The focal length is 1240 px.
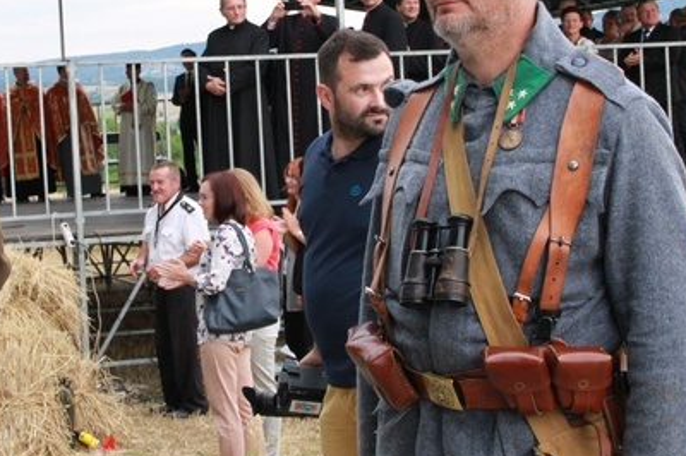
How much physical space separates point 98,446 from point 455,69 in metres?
5.69

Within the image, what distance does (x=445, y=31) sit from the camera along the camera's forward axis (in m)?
2.08

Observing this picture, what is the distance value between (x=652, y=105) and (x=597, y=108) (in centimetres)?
12

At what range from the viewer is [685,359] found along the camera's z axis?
1.93m

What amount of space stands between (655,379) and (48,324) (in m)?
6.14

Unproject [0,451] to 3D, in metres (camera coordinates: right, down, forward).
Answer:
(-1.91, 1.25, 6.91)

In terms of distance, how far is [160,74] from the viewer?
9.73 metres

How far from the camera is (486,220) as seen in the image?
202 centimetres

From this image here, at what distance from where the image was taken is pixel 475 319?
2.02 meters

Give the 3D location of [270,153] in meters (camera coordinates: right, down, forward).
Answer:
(-0.57, -0.58, 9.59)

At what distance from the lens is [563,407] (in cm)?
195

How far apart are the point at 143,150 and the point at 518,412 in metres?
10.7

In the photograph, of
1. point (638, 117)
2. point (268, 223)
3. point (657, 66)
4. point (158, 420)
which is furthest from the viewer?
point (657, 66)

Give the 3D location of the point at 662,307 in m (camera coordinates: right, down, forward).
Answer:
(0.49, 0.12, 1.93)

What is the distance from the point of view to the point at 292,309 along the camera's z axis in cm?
482

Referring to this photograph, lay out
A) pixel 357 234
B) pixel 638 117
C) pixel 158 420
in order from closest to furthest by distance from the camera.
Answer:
pixel 638 117
pixel 357 234
pixel 158 420

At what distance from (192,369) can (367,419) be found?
6322 mm

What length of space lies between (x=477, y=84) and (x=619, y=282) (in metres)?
0.43

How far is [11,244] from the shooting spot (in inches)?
335

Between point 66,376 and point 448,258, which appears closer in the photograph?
point 448,258

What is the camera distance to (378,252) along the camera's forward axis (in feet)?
7.57

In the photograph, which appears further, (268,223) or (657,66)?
(657,66)

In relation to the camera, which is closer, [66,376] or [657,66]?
[66,376]
